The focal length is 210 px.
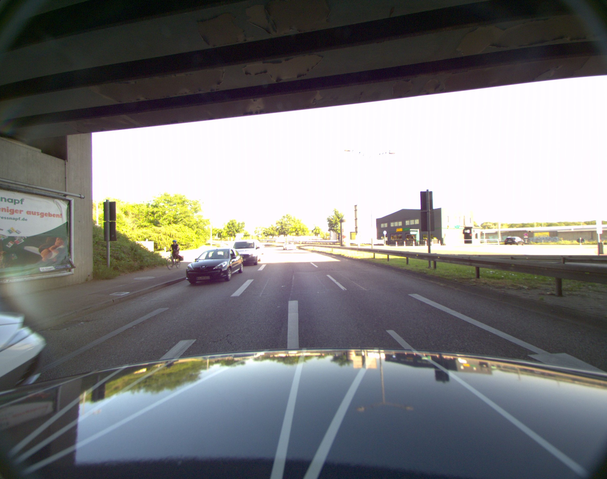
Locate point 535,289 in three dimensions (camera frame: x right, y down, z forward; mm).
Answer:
(6323, 1302, 5831)

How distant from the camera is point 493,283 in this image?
6.66m

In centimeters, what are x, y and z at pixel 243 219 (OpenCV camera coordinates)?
(-1628, -586, 5716)

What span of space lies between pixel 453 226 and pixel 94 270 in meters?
50.8

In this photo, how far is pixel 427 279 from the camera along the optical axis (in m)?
7.73

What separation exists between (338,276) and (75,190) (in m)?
10.7

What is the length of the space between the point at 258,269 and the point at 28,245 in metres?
8.96

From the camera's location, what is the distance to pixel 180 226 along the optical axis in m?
45.7

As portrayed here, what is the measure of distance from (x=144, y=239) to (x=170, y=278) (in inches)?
1585

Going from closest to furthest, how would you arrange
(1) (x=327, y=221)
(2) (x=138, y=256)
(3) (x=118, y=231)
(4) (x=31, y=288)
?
1. (4) (x=31, y=288)
2. (2) (x=138, y=256)
3. (3) (x=118, y=231)
4. (1) (x=327, y=221)

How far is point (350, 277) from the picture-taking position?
937 centimetres

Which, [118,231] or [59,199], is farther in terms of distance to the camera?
[118,231]

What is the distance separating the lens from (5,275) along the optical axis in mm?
5920

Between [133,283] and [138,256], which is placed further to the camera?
[138,256]

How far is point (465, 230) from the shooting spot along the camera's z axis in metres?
43.7

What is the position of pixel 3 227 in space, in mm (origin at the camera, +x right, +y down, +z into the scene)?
(-8385, -400, 5933)

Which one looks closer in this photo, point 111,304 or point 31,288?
point 111,304

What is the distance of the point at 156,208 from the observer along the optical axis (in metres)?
51.2

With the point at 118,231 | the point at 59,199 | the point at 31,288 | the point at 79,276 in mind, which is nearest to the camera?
the point at 31,288

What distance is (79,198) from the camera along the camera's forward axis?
799 cm

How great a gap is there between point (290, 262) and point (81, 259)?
11.9 m

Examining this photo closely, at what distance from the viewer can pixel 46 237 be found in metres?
6.87

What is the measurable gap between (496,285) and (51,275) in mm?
13884
